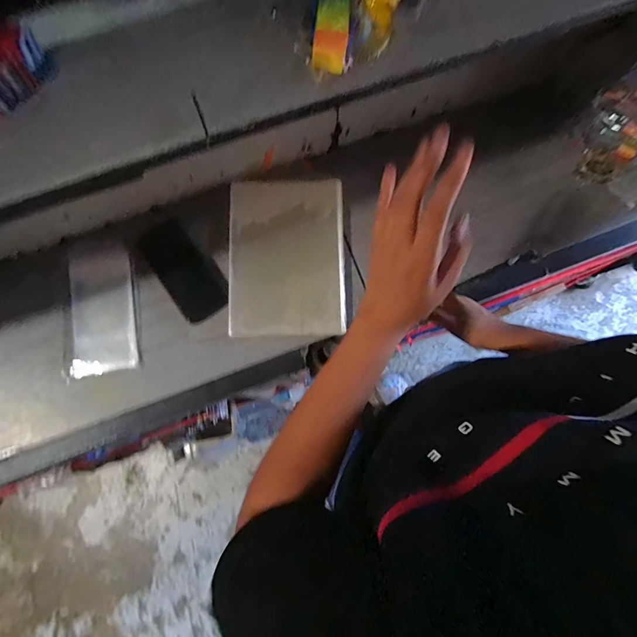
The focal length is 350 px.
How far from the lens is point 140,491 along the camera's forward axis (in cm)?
127.9

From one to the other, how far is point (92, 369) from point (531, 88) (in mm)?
890

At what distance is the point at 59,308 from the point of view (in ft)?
1.950

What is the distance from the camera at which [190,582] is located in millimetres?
1228

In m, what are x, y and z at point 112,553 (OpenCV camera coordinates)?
(-0.712, 0.814, 1.229)

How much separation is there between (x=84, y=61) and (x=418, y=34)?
32.0cm

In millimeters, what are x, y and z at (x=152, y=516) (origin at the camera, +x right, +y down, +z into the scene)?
(-613, 729, 1310)

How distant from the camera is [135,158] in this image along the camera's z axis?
319 millimetres

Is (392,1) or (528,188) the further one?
(528,188)

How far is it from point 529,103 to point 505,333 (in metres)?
0.501

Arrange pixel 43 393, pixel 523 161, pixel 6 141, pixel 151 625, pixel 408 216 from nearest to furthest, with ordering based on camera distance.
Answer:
pixel 408 216
pixel 6 141
pixel 43 393
pixel 523 161
pixel 151 625

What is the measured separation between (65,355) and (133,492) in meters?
0.947

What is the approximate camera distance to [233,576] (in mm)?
267

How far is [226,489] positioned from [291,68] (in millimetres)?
1319

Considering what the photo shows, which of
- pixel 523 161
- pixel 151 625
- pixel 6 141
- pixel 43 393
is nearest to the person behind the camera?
pixel 6 141

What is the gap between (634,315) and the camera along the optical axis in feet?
4.513

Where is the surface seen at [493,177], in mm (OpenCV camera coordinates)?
(327, -264, 664)

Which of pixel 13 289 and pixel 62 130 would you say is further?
pixel 13 289

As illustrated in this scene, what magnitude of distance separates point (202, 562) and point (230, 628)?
1245 mm

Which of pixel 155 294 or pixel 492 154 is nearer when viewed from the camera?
pixel 155 294

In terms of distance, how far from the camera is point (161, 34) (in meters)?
0.341

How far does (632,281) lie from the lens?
55.38 inches

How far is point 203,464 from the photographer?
50.15 inches
